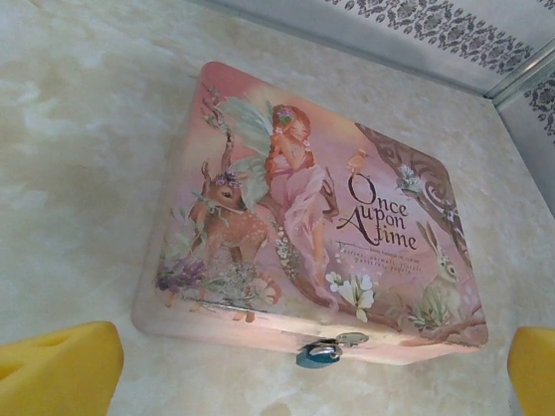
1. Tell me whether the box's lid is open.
No, it's closed.
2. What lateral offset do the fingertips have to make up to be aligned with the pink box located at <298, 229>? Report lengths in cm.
left by 1.0 cm
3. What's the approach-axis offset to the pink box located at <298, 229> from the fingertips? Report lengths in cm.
14.7 cm
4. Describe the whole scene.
A pink box with rounded corners, decorated with a fairy, a deer, a rabbit and flowers, sits on a pale mottled surface. Its lid reads "Once upon A time" and there is a metal clasp on the front. Yellow gripper fingers show at the lower left and right edges, and a gray patterned surface is visible at the top.
